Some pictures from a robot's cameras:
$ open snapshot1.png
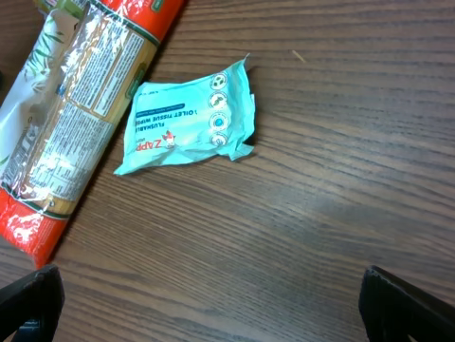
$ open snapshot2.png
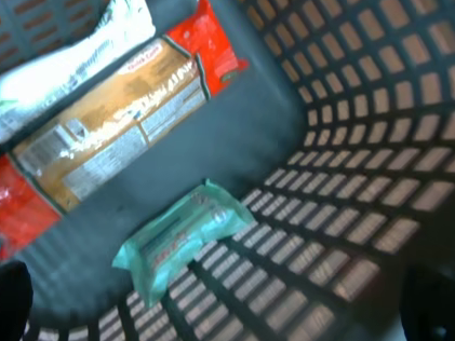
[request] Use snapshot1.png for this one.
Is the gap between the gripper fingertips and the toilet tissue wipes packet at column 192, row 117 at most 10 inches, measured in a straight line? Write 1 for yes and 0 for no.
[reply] 1
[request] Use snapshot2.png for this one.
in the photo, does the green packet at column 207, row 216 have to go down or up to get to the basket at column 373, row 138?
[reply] up
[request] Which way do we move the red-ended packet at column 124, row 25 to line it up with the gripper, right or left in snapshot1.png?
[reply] right
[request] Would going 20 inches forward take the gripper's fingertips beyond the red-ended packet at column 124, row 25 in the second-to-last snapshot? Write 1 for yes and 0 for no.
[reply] 1
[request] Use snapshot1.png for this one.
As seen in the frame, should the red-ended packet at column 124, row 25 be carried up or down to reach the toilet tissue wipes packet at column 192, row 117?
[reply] down
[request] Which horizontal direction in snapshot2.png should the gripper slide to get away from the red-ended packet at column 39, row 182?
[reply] right
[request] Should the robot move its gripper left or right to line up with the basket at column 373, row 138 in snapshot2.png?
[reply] right
